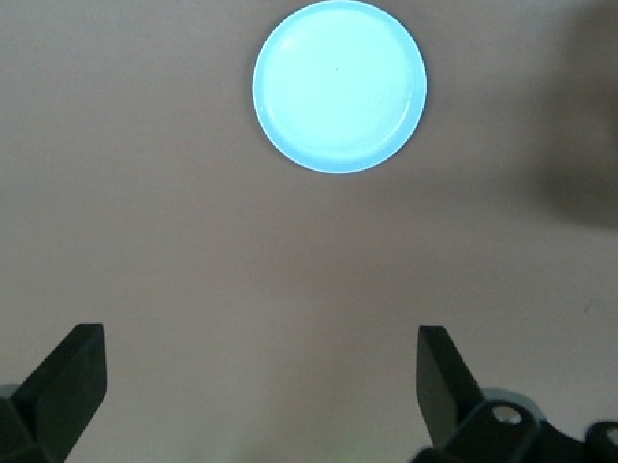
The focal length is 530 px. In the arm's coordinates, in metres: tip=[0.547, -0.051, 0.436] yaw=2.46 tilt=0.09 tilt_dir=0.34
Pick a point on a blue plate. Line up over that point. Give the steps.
Blue plate: at (339, 75)
Where the gripper would land: (304, 145)
Error right in the picture: about 0.040 m
Error up in the picture: about 0.076 m
Picture right, in the arm's axes = (cos(yaw), sin(yaw)) = (cos(2.46), sin(2.46)) = (-0.777, 0.630)
Picture up, in the arm's axes = (-sin(yaw), cos(yaw)) = (-0.630, -0.777)
Move = error right * picture right + error up * picture up = 0.040 * (-0.777, 0.630) + 0.076 * (-0.630, -0.777) = (-0.079, -0.034) m
New position = tip + move = (0.547, -0.051) + (-0.079, -0.034) = (0.468, -0.085) m
Length of the move = sqrt((-0.079)^2 + (-0.034)^2) = 0.086 m
Already lined up (within 0.02 m)? 0.086 >= 0.02, so no
